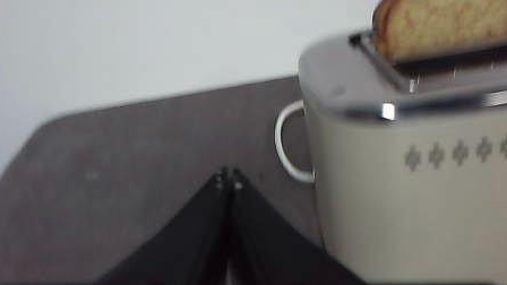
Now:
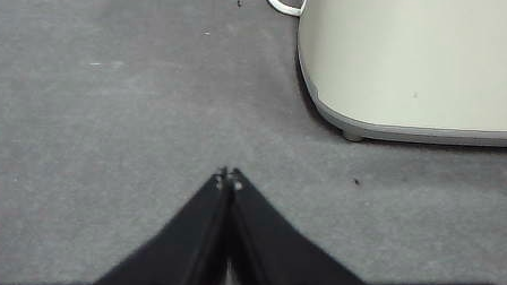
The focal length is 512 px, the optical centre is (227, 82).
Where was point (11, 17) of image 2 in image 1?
[67, 232]
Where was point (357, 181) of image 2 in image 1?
out of view
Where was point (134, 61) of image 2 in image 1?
hidden
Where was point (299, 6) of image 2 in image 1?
[311, 170]
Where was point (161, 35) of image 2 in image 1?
hidden
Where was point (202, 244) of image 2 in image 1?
on the gripper
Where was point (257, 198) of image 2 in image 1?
on the gripper
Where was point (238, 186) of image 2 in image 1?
on the gripper
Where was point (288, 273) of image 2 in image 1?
on the gripper
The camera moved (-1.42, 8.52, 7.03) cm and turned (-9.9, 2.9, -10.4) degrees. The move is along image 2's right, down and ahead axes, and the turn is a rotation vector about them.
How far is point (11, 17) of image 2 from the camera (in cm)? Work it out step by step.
In image 1: (67, 232)
Lens distortion: small
Without the rotation = (67, 232) rotated by (9.9, -2.9, 10.4) degrees = (27, 109)
Shift in y = 109 − 17 = 92 px
Pixels from centre = 109 − 82 = 27 px
Depth = (focal length × move down − pixels from centre × move ahead) ÷ shift = (512 × 8.52 − 27 × 7.03) ÷ 92 = (4362.24 − 189.81) ÷ 92 = 4172.43 ÷ 92 = 45.4 cm
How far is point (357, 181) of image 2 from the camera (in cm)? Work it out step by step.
In image 1: out of view, so can't triangulate
Estimated depth ≈ 29.4 cm
